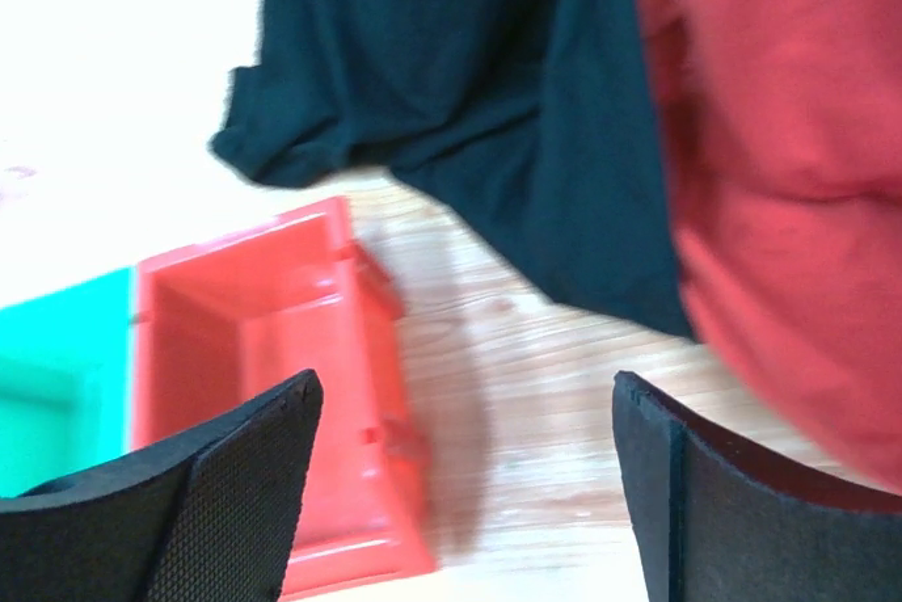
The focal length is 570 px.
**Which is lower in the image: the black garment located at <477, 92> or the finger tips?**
The finger tips.

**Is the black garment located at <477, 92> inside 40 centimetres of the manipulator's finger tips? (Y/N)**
Y.

